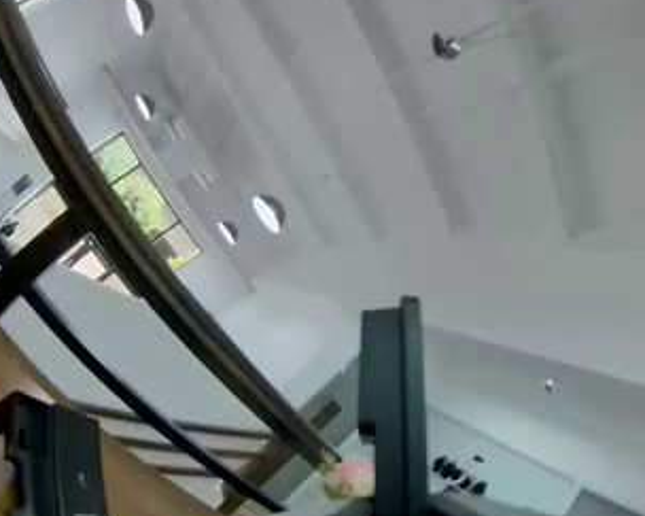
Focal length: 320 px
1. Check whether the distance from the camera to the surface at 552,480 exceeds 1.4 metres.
yes
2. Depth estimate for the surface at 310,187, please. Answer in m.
5.889 metres
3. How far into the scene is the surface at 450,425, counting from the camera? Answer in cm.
395.3 centimetres
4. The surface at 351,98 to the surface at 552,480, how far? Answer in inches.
220.0 inches
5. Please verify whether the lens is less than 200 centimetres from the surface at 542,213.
no
